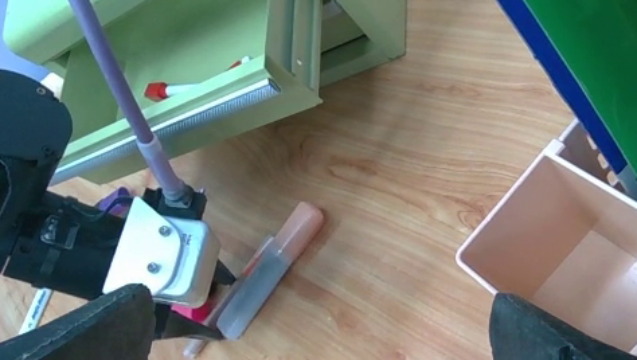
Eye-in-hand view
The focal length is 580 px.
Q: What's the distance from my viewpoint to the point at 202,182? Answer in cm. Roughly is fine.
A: About 55 centimetres.
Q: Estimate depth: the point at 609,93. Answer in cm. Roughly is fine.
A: About 17 centimetres.
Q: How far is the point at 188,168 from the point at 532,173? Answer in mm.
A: About 393 millimetres.
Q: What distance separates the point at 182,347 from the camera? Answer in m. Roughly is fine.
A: About 0.47 metres.
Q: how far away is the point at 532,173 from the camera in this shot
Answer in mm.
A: About 252 millimetres.
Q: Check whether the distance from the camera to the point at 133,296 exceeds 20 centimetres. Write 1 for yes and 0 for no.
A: 0
